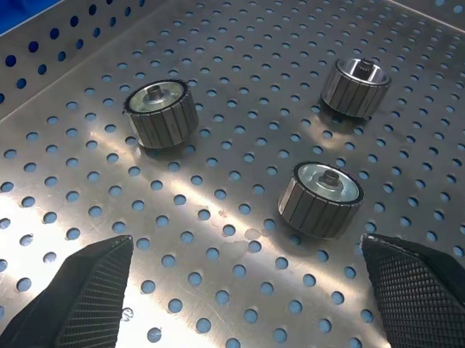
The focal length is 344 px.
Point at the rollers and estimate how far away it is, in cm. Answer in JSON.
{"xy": [161, 112], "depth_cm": 17.7}
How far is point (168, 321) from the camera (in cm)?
15.5
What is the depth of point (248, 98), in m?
0.232
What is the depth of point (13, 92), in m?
0.202
